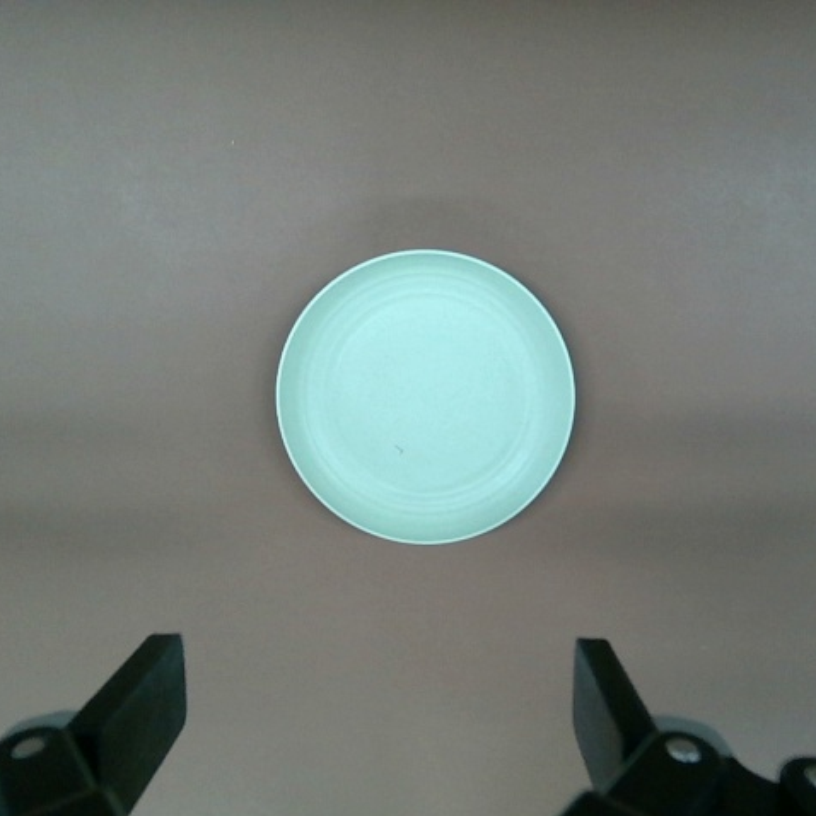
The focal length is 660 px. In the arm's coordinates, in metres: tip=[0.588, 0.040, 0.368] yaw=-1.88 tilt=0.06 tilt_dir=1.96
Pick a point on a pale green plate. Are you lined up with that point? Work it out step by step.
Pale green plate: at (427, 396)
Going straight down, the gripper lands at: (432, 417)
Offset right in the image ≈ -0.003 m
Offset up in the image ≈ 0.016 m
Image right, in the arm's axes = (cos(yaw), sin(yaw)) = (cos(-1.88), sin(-1.88)) = (-0.304, -0.953)
Image up, in the arm's axes = (-sin(yaw), cos(yaw)) = (0.953, -0.304)
Move = offset right × image right + offset up × image up = -0.003 × (-0.304, -0.953) + 0.016 × (0.953, -0.304) = (0.016, -0.002) m
Target = tip + move = (0.588, 0.040) + (0.016, -0.002) = (0.604, 0.038) m
Distance to move = √(0.016² + (-0.002)²) = 0.016 m
Lined up (within 0.02 m)? 0.016 < 0.02, so yes
